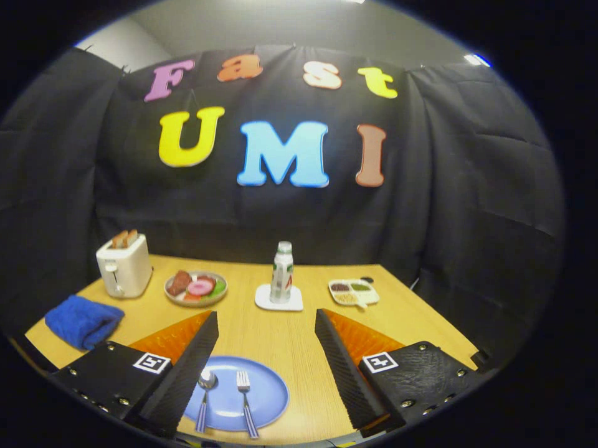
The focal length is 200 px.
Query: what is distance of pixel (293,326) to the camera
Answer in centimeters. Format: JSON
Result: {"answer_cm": 44.6}
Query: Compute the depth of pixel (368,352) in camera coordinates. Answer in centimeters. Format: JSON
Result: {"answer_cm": 8.0}
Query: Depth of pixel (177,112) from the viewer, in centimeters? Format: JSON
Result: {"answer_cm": 58.9}
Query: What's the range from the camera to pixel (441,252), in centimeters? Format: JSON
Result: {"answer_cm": 68.0}
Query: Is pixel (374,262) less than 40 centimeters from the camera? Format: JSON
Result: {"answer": false}
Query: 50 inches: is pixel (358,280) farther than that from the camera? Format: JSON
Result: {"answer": false}
